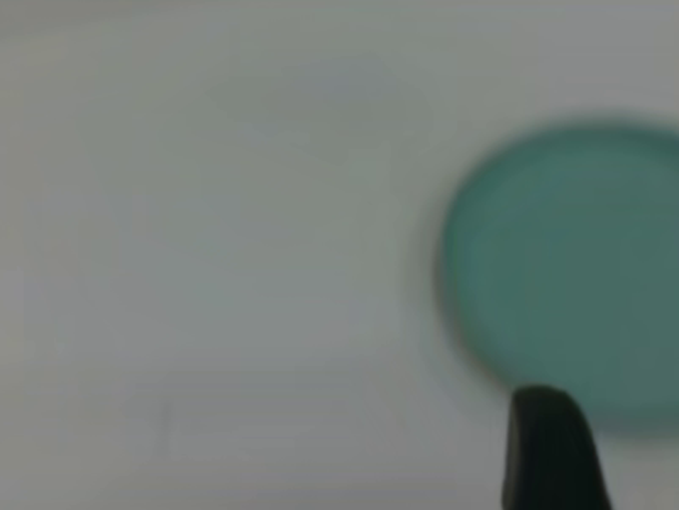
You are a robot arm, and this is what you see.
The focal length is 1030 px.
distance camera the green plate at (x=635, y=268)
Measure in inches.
21.8 in
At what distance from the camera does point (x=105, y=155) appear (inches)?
24.2 in
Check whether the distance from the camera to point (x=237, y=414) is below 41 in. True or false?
True
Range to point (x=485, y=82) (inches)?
25.0 in
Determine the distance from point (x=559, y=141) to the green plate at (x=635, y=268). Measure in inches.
3.6 in
